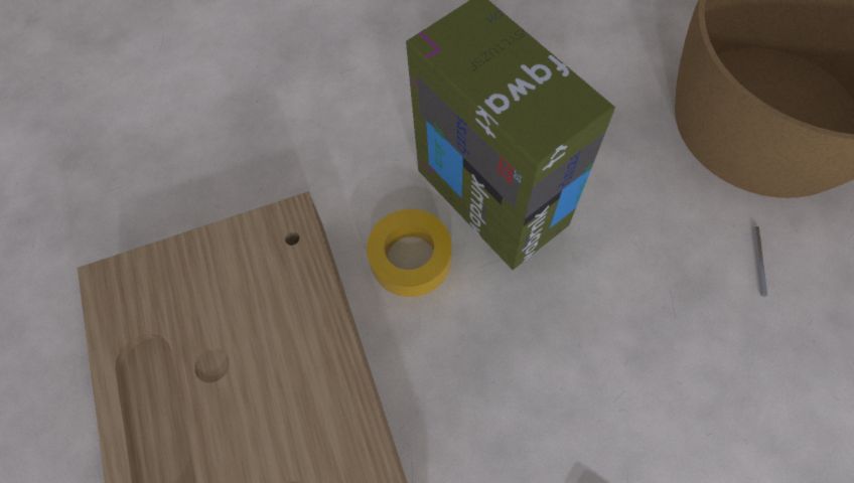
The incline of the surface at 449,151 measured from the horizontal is 90°.
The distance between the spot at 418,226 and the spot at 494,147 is 106mm.
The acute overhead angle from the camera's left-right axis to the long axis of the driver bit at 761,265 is 83°.
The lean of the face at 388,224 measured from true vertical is 89°.
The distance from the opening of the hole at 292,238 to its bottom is 12mm.
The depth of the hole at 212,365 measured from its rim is 3mm.
